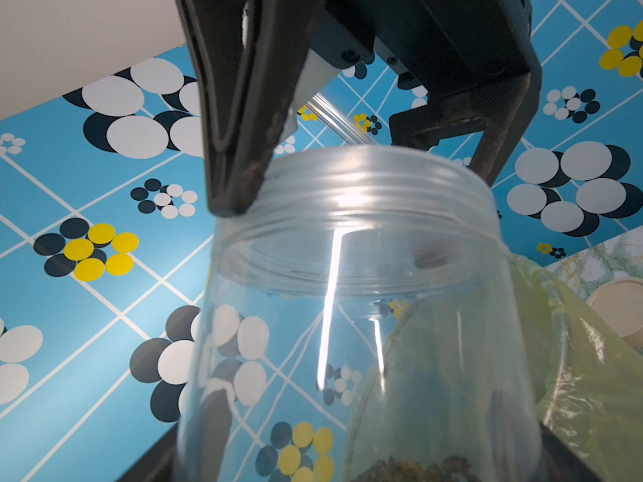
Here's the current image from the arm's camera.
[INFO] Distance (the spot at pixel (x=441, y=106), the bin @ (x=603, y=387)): 0.17 m.
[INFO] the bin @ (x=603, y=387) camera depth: 0.15 m.
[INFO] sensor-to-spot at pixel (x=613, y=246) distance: 0.52 m.
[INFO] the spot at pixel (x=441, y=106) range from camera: 0.13 m.
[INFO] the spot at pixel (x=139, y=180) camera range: 0.55 m.
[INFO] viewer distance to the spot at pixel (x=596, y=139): 0.50 m.
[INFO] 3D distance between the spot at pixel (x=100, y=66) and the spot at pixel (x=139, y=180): 0.23 m.
